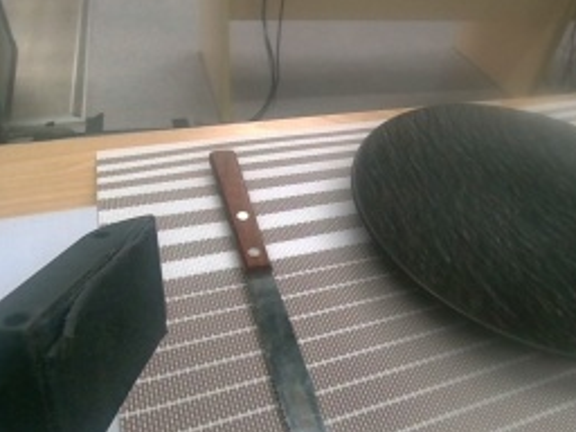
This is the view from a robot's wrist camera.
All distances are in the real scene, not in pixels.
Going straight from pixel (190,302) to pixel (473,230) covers 6 inches.
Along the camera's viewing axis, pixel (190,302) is 9 inches out.
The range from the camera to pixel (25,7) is 87 inches.
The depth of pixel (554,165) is 12 inches.
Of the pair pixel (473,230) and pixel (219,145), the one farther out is pixel (219,145).
